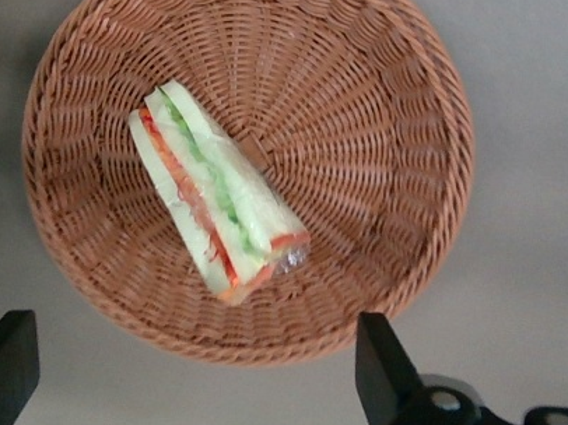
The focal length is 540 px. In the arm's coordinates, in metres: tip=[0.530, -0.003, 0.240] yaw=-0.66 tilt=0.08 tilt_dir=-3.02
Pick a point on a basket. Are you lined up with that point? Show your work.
Basket: pixel (316, 65)
Spot straight below the gripper: (235, 173)
Gap right in the image ≈ 0.052 m
Gap up in the image ≈ 0.058 m
Image right, in the arm's axes = (cos(yaw), sin(yaw)) = (cos(-0.66), sin(-0.66)) = (0.790, -0.613)
Image up, in the arm's axes = (-sin(yaw), cos(yaw)) = (0.613, 0.790)
Move = gap right × image right + gap up × image up = 0.052 × (0.790, -0.613) + 0.058 × (0.613, 0.790) = (0.077, 0.014) m
New position = tip + move = (0.530, -0.003) + (0.077, 0.014) = (0.607, 0.011) m
Distance to move = √(0.077² + 0.014²) = 0.078 m
Lined up (within 0.02 m)? 0.078 ≥ 0.02, so no
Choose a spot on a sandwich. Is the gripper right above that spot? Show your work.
Sandwich: pixel (239, 232)
Spot straight below the gripper: (235, 173)
Gap right in the image ≈ 0.004 m
Gap up in the image ≈ -0.026 m
Image right, in the arm's axes = (cos(yaw), sin(yaw)) = (cos(-0.66), sin(-0.66)) = (0.790, -0.613)
Image up, in the arm's axes = (-sin(yaw), cos(yaw)) = (0.613, 0.790)
Move = gap right × image right + gap up × image up = 0.004 × (0.790, -0.613) + (-0.026) × (0.613, 0.790) = (-0.013, -0.023) m
New position = tip + move = (0.530, -0.003) + (-0.013, -0.023) = (0.517, -0.026) m
Distance to move = √((-0.013)² + (-0.023)²) = 0.026 m
Lined up (within 0.02 m)? 0.026 ≥ 0.02, so no
